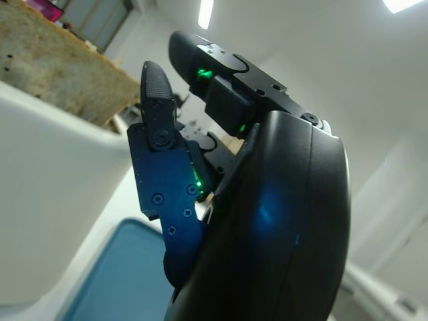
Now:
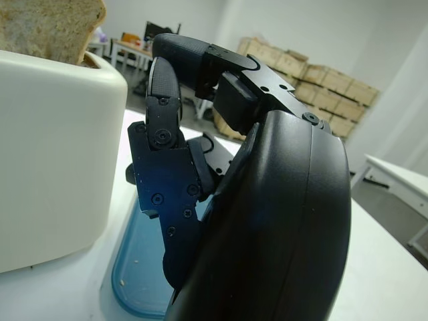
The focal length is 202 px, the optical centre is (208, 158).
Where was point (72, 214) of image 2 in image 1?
[33, 263]
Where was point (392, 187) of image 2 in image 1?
[355, 294]
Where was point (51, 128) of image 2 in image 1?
[58, 176]
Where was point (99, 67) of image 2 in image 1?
[120, 132]
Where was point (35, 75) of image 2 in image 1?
[67, 132]
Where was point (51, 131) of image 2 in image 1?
[56, 179]
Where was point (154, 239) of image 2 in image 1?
[105, 310]
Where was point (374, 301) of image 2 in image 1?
out of view
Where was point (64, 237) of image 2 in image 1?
[13, 286]
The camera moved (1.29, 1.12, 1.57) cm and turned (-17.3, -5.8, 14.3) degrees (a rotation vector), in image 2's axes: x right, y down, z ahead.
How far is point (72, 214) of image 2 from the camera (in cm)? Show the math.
Match in image 1: (33, 263)
Lens distortion: too large to triangulate
Depth ≈ 15.7 cm
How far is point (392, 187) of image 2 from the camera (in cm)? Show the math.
Match in image 1: (355, 294)
Lens distortion: small
With the camera's turn undone = (355, 294) rotated by (17.3, 5.8, -14.3) degrees = (390, 187)
Shift in x = 390 - 392 = -2 px, too small to triangulate
Depth ≈ 298.3 cm
